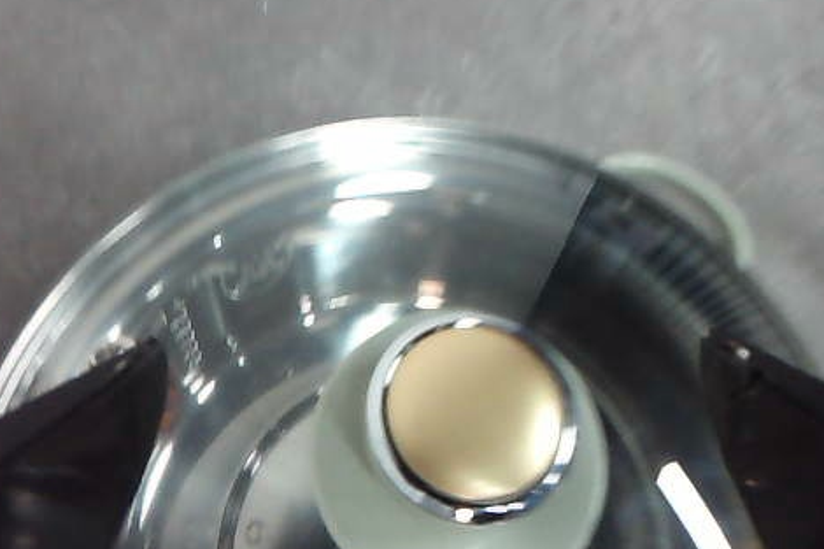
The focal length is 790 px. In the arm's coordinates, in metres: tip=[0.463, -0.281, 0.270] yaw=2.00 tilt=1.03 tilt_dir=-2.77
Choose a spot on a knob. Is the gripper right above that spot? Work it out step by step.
Knob: pixel (465, 453)
Going straight down, the gripper lands at: (419, 460)
Error right in the picture ≈ 0.010 m
Error up in the picture ≈ 0.001 m
Picture right, in the arm's axes = (cos(yaw), sin(yaw)) = (cos(2.00), sin(2.00)) = (-0.416, 0.909)
Picture up, in the arm's axes = (-sin(yaw), cos(yaw)) = (-0.909, -0.416)
Move = error right × picture right + error up × picture up = 0.010 × (-0.416, 0.909) + 0.001 × (-0.909, -0.416) = (-0.005, 0.009) m
Target = tip + move = (0.463, -0.281) + (-0.005, 0.009) = (0.458, -0.272) m
Distance to move = √((-0.005)² + 0.009²) = 0.010 m
Lined up (within 0.02 m)? 0.010 < 0.02, so yes
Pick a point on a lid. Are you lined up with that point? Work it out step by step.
Lid: pixel (298, 251)
Going straight down, the gripper lands at: (419, 460)
Error right in the picture ≈ -0.038 m
Error up in the picture ≈ 0.095 m
Picture right, in the arm's axes = (cos(yaw), sin(yaw)) = (cos(2.00), sin(2.00)) = (-0.416, 0.909)
Picture up, in the arm's axes = (-sin(yaw), cos(yaw)) = (-0.909, -0.416)
Move = error right × picture right + error up × picture up = -0.038 × (-0.416, 0.909) + 0.095 × (-0.909, -0.416) = (-0.071, -0.074) m
Target = tip + move = (0.463, -0.281) + (-0.071, -0.074) = (0.392, -0.355) m
Distance to move = √((-0.071)² + (-0.074)²) = 0.103 m
Lined up (within 0.02 m)? 0.103 ≥ 0.02, so no
